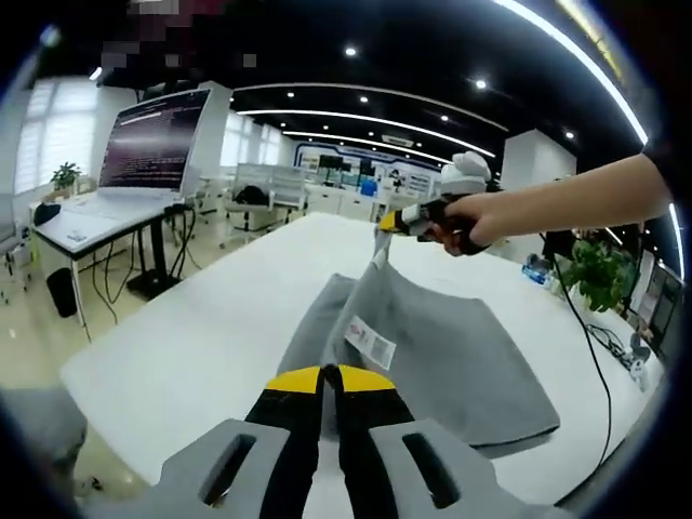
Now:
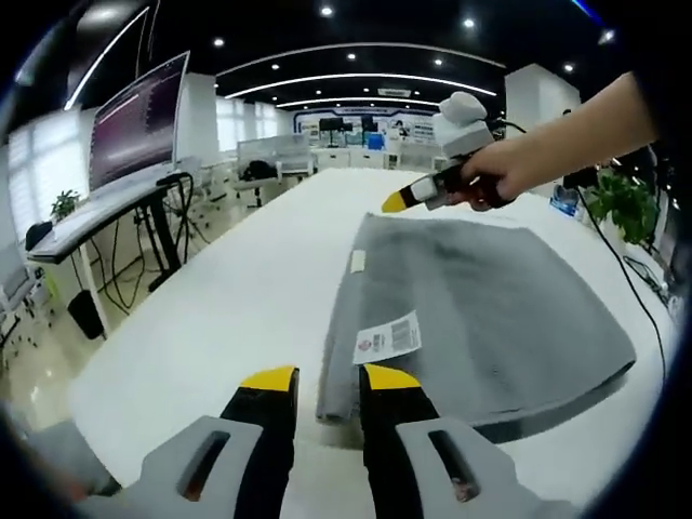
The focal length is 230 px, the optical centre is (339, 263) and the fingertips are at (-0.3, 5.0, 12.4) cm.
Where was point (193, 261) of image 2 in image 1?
[186, 283]
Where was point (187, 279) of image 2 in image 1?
[180, 298]
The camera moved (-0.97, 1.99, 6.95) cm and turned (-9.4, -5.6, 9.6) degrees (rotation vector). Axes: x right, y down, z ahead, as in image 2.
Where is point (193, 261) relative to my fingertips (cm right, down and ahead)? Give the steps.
Same point in image 1: (186, 283)
Lens distortion: too large to triangulate
Estimated depth ≈ 28.5 cm
Right of the camera ≈ -21.2 cm
Down from the camera ≈ -0.3 cm
From the fingertips = (right, down, depth) - fingertips = (-21.2, -0.3, 28.5) - (-0.3, 5.0, 12.4) = (-20.9, -5.3, 16.1) cm
Between the fingers? no
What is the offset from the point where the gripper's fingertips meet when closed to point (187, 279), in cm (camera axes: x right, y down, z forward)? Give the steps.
Same point in image 1: (180, 298)
Lens distortion: too large to triangulate
Estimated depth ≈ 24.5 cm
Right of the camera ≈ -19.2 cm
Down from the camera ≈ 2.1 cm
From the fingertips = (right, down, depth) - fingertips = (-19.2, 2.1, 24.5) - (-0.3, 5.0, 12.4) = (-18.9, -2.9, 12.1) cm
Between the fingers? no
